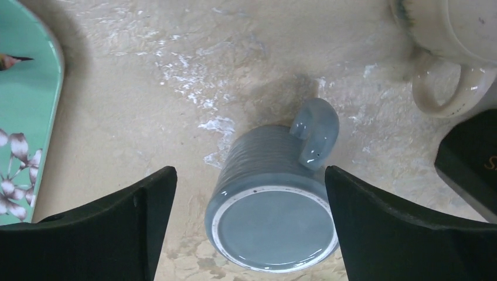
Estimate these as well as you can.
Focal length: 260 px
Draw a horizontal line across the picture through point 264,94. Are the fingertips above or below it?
Below.
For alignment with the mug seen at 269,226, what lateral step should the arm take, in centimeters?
1.3 centimeters right.
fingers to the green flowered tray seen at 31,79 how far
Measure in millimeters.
210 millimeters.
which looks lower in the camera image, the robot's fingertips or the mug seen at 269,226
The mug seen at 269,226.
